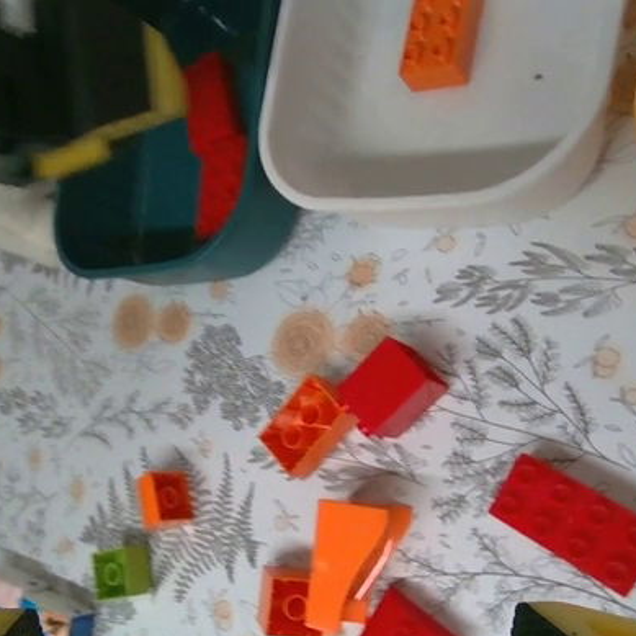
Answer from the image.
**Sweeping a vertical line from the image's left edge toward its right, would it reach the long red brick near [577, 520] before the loose legos?
(A) yes
(B) no**
B

**Suppose I flip the picture like a mirror. Where does the long red brick near [577, 520] land relative to the loose legos: left or right?
(A) left
(B) right**
A

